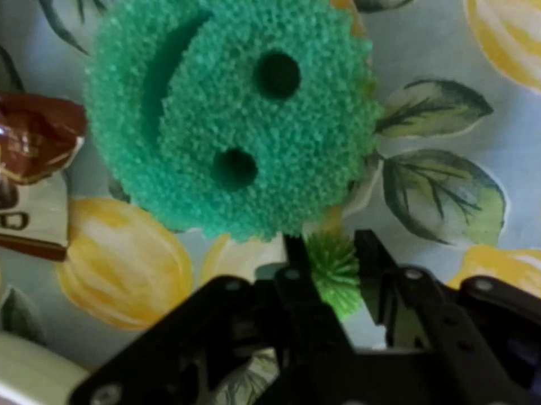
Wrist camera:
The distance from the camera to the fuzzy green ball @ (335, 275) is 0.153 metres.
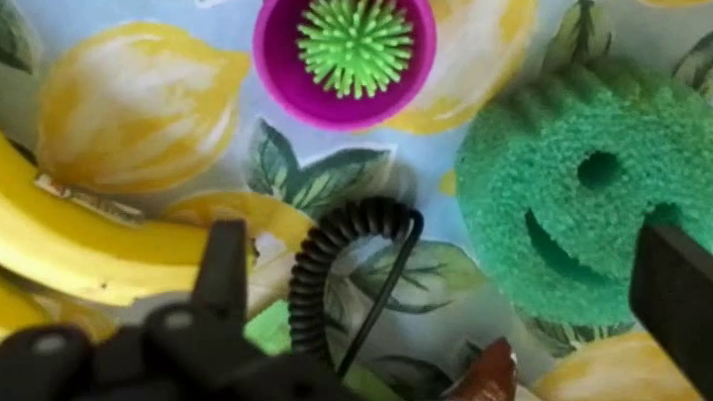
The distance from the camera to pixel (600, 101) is 0.248 metres.
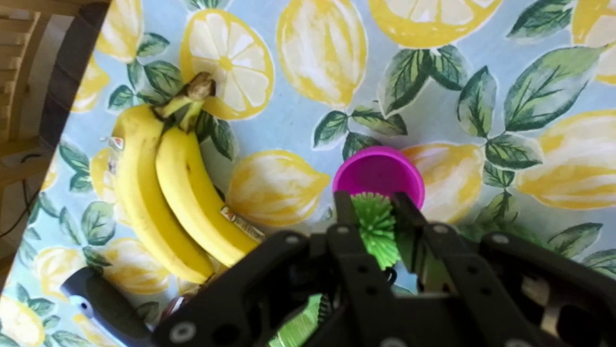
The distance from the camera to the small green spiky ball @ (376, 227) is 0.161 metres.
